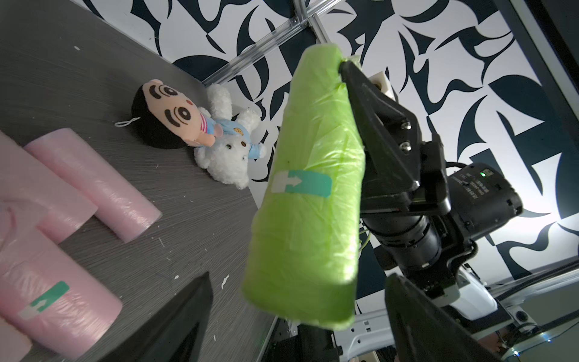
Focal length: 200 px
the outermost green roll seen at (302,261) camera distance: 7.8 cm
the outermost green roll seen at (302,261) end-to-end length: 13.2 cm
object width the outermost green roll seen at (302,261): 4.5 cm
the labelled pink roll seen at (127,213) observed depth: 25.2 cm
